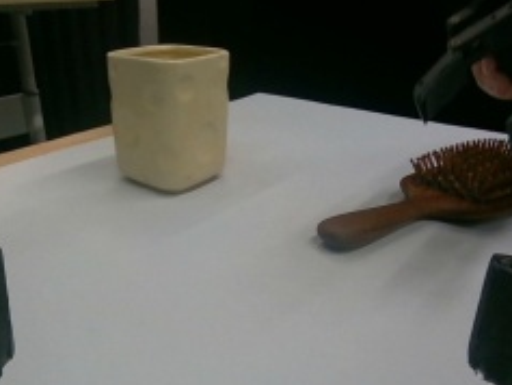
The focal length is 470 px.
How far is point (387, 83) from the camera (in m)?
1.233
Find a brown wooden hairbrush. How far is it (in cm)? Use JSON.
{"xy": [441, 197], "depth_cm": 36.4}
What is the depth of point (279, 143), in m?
0.530
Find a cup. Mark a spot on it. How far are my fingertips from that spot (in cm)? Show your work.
Where the fingertips would meet: pixel (236, 282), depth: about 11.4 cm
Cup: pixel (169, 115), depth: about 36.6 cm
Forward = object depth - fingertip depth = 36.6 - 11.4 = 25.2 cm
Right of the fingertips: about -3.1 cm
Down from the fingertips: about -11.3 cm
Straight-line distance = sqrt(forward^2 + right^2 + down^2) = sqrt(25.2^2 + (-3.1)^2 + (-11.3)^2) = 27.8 cm
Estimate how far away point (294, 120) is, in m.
0.611
